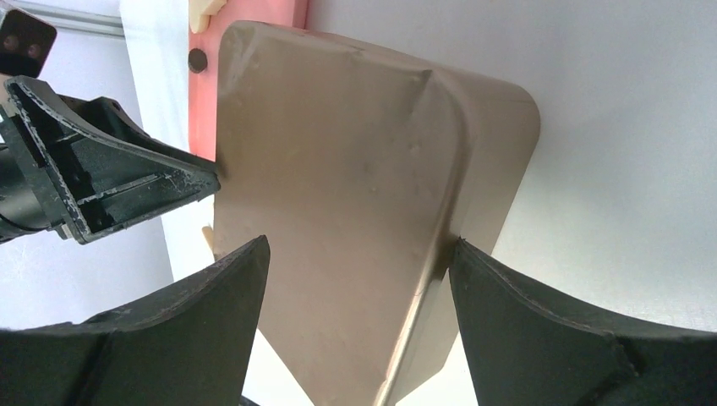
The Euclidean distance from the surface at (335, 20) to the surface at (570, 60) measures 16.1 cm.
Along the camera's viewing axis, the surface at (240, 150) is 22.6 cm out.
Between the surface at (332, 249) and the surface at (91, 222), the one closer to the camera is the surface at (332, 249).
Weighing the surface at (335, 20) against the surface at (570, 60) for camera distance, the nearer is the surface at (570, 60).
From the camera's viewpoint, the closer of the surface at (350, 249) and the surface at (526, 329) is the surface at (526, 329).
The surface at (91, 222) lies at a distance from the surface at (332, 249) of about 15.9 cm.
